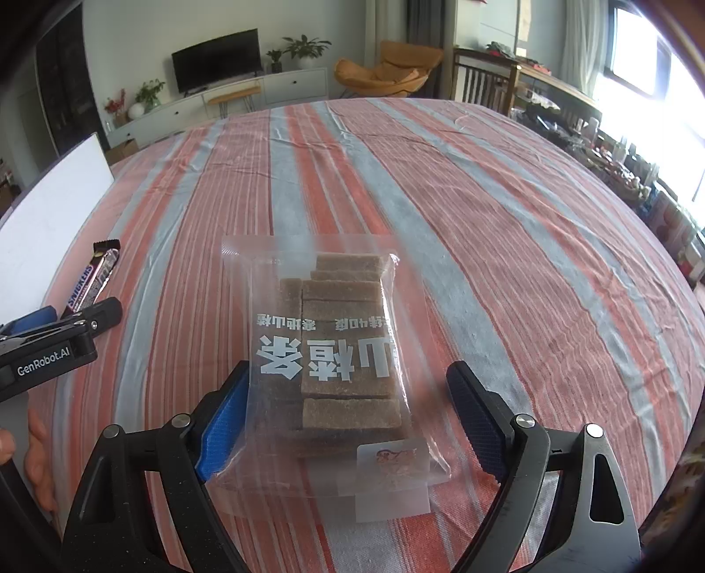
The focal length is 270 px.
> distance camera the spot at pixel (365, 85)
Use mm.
1382 mm
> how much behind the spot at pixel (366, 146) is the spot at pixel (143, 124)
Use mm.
1404 mm
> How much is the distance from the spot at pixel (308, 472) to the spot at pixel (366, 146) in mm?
300 mm
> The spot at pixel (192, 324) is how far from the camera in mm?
137 mm
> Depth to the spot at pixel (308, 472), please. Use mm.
90 mm
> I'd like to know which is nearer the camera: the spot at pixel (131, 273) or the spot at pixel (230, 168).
The spot at pixel (131, 273)
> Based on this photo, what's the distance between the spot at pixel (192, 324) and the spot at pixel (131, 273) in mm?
92 mm
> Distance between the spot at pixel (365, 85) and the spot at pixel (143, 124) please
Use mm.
2130 mm
